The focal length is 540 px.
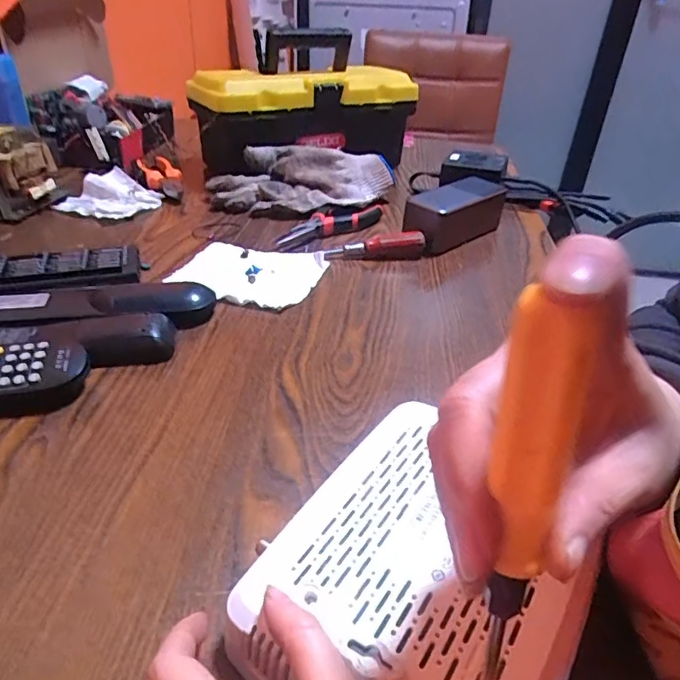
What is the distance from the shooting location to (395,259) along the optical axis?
0.56 m

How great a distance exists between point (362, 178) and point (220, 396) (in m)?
0.41

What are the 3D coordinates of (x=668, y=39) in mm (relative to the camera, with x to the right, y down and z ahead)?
(965, -881, 1580)

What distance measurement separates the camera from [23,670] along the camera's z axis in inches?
8.84

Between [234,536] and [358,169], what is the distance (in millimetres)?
516

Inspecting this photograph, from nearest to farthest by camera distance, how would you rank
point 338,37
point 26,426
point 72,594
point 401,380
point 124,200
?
point 72,594, point 26,426, point 401,380, point 124,200, point 338,37

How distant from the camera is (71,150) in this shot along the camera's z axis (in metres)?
0.67

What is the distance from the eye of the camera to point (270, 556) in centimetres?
24.4

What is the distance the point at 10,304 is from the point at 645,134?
6.433 ft

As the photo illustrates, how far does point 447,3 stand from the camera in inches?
57.95

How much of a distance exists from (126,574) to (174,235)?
0.40m

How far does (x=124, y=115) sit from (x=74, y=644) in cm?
71.3

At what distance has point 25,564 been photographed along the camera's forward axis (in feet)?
0.87

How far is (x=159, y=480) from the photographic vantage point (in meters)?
0.31

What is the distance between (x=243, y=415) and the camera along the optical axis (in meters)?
0.36

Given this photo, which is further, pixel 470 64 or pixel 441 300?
pixel 470 64

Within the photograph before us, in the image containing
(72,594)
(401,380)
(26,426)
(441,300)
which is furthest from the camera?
(441,300)

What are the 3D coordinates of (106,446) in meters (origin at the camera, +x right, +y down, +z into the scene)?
(-0.144, 0.065, 0.331)

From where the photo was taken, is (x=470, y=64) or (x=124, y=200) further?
(x=470, y=64)

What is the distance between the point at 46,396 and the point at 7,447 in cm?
4.0

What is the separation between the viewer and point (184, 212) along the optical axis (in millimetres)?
637

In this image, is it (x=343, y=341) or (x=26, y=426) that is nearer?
(x=26, y=426)

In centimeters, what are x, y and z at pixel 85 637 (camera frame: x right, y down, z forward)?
(-11.2, 13.1, 23.8)
